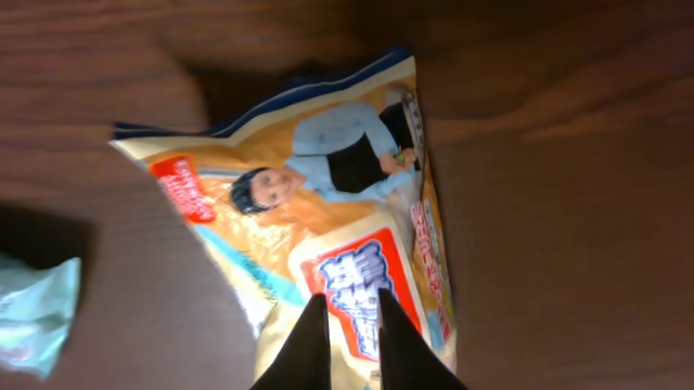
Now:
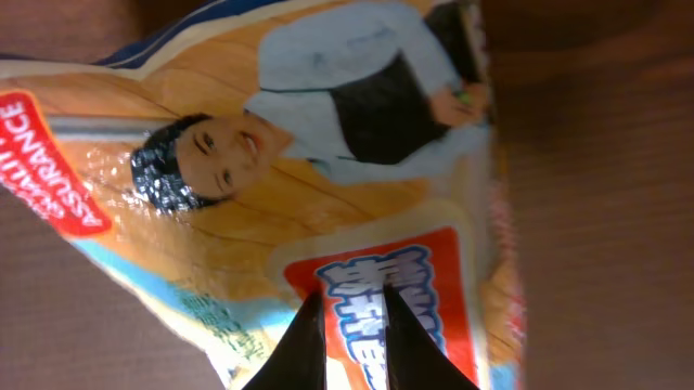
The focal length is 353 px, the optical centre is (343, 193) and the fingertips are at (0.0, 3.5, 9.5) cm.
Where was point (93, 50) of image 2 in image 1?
[180, 117]
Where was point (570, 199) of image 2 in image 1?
[485, 214]
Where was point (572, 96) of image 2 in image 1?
[481, 148]
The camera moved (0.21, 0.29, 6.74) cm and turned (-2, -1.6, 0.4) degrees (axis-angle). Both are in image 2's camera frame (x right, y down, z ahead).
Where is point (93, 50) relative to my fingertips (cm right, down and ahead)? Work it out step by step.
In image 1: (180, 117)
Lens distortion: small
Without the rotation = (180, 117) rotated by (2, 1.6, -0.4) degrees = (190, 106)
Parallax in x = 190 − 93 = 97 px
Pixels from centre = 190 − 343 = -153 px
Depth = (focal length × move right − pixels from centre × move ahead) ÷ parallax = (353 × 0.21 − (-153) × 6.74) ÷ 97 = (74.13 − (-1031.22)) ÷ 97 = 1105.35 ÷ 97 = 11.4 cm
Right of the camera = (x − centre x) × depth ÷ focal length = (93 − 343) × 11.4 ÷ 353 = -8.1 cm
Down from the camera = (y − centre y) × depth ÷ focal length = (50 − 193) × 11.4 ÷ 353 = -4.6 cm
Offset = (right, down, depth) − fingertips = (-8.1, -4.6, 11.4) − (0.0, 3.5, 9.5) = (-8.1, -8.1, 1.9) cm
Between the fingers? no
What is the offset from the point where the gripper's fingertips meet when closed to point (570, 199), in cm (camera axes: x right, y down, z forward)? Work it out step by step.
In image 1: (485, 214)
Lens distortion: small
Without the rotation = (485, 214) rotated by (2, 1.6, -0.4) degrees = (496, 201)
Parallax in x = 496 − 570 = -74 px
Pixels from centre = 496 − 343 = 153 px
Depth = (focal length × move right − pixels from centre × move ahead) ÷ parallax = (353 × 0.21 − 153 × 6.74) ÷ (-74) = (74.13 − 1031.22) ÷ (-74) = -957.09 ÷ (-74) = 12.9 cm
Right of the camera = (x − centre x) × depth ÷ focal length = (570 − 343) × 12.9 ÷ 353 = 8.3 cm
Down from the camera = (y − centre y) × depth ÷ focal length = (199 − 193) × 12.9 ÷ 353 = 0.2 cm
Offset = (right, down, depth) − fingertips = (8.3, 0.2, 12.9) − (0.0, 3.5, 9.5) = (8.3, -3.3, 3.4) cm
Between the fingers? no
